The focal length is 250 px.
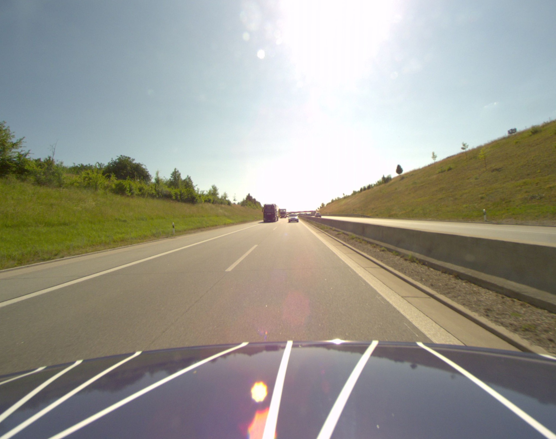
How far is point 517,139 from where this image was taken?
46.7m

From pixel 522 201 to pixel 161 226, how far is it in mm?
33103

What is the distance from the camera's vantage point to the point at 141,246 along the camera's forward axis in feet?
53.8

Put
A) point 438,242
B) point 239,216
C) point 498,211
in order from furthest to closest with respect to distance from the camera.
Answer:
point 239,216 → point 498,211 → point 438,242

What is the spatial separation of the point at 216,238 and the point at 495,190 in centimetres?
3141

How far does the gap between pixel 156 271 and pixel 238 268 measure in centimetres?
257

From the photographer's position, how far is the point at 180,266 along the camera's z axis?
344 inches

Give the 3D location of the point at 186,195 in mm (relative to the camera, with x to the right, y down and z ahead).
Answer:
(-15695, -4100, 44370)

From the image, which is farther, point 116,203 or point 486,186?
point 486,186

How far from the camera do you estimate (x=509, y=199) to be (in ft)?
77.2

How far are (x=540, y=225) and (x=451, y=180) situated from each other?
3337cm

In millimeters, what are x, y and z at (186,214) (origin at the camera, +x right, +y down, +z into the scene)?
(-11878, -727, 33598)

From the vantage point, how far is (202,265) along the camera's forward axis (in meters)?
8.71

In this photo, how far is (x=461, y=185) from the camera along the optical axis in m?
37.9

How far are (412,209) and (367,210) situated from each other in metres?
26.8

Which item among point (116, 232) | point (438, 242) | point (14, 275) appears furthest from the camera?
point (116, 232)

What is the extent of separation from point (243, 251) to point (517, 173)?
1421 inches

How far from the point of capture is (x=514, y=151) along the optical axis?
4033 centimetres

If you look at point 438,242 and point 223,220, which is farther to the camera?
point 223,220

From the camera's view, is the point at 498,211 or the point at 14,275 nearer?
the point at 14,275

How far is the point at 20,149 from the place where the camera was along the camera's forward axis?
69.7 ft

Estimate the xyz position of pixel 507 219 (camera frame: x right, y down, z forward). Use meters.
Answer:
(19.15, -0.01, 20.05)

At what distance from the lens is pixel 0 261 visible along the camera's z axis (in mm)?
9968
